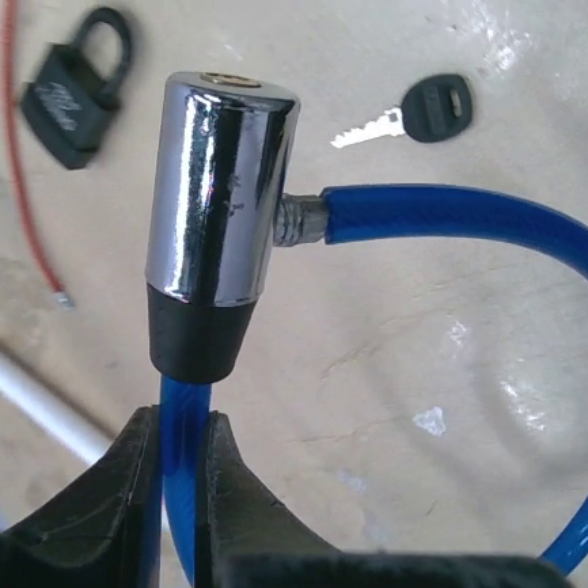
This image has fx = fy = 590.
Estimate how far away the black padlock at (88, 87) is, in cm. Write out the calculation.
Physical size ≈ 4.9 cm
Endpoints: (45, 60), (120, 107)
Apparent size = √((120 - 45)² + (107 - 60)²) = 89 px
Depth = focal length × physical size / apparent size = 590 × 4.9 / 89 = 32.5 cm
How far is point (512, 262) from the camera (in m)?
0.25
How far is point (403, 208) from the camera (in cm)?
11.7
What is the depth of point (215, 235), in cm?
10.4
